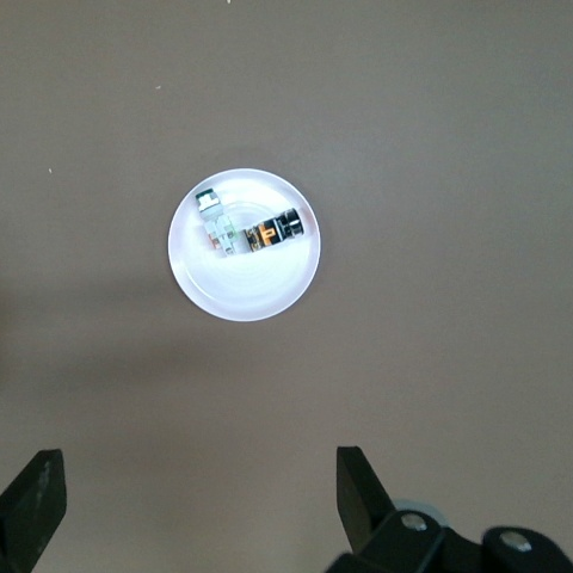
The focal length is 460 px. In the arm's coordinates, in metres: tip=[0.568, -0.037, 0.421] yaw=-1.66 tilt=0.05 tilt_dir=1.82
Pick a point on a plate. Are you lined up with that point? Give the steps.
Plate: at (247, 285)
Spot straight below the gripper: (233, 291)
Error right in the picture ≈ 0.017 m
Error up in the picture ≈ 0.007 m
Picture right, in the arm's axes = (cos(yaw), sin(yaw)) = (cos(-1.66), sin(-1.66)) = (-0.089, -0.996)
Picture up, in the arm's axes = (-sin(yaw), cos(yaw)) = (0.996, -0.089)
Move = error right · picture right + error up · picture up = 0.017 · (-0.089, -0.996) + 0.007 · (0.996, -0.089) = (0.005, -0.018) m
New position = tip + move = (0.568, -0.037) + (0.005, -0.018) = (0.573, -0.055) m
Distance to move = √(0.005² + (-0.018)²) = 0.019 m
Lined up (within 0.02 m)? 0.019 < 0.02, so yes
